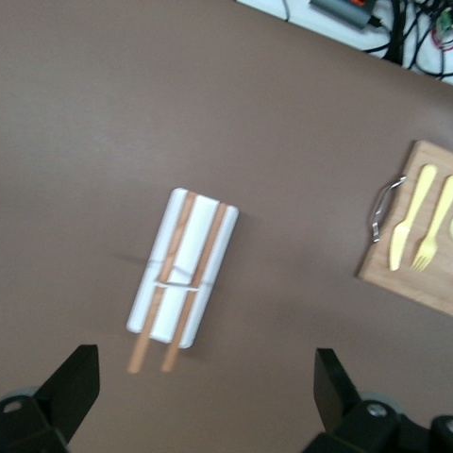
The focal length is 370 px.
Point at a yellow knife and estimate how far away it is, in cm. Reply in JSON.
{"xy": [429, 170], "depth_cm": 57.4}
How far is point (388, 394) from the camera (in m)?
0.616
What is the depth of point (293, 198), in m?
0.586
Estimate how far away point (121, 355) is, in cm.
59.5
